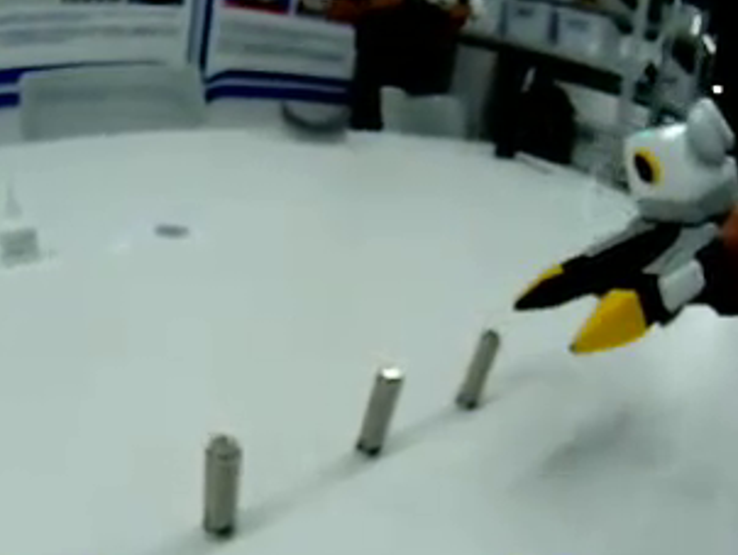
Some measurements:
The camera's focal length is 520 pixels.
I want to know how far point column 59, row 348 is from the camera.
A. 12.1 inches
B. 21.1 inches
A
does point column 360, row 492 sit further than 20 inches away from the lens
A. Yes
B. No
B
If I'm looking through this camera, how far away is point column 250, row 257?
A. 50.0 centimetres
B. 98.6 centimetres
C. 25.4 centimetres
A
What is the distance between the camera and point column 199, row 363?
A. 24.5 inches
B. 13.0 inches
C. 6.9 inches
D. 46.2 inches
B
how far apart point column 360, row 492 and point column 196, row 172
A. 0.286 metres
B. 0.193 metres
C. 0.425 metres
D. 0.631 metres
D
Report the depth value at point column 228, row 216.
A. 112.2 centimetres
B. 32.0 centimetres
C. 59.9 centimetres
C
